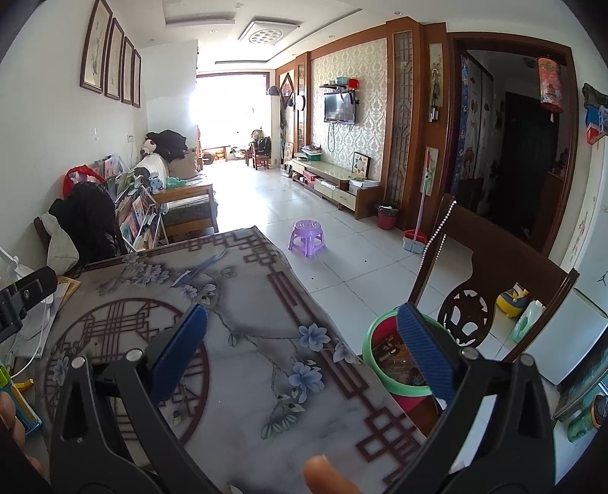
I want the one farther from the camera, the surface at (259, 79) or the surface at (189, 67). the surface at (259, 79)
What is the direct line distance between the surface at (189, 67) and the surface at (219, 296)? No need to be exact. 362 cm
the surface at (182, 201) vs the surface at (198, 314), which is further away the surface at (182, 201)
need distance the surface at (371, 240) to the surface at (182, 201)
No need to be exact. 186 cm
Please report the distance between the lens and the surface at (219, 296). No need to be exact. 49 cm
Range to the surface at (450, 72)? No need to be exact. 137 cm
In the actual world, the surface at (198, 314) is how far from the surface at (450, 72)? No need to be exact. 241 cm
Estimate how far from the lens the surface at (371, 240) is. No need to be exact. 222 cm
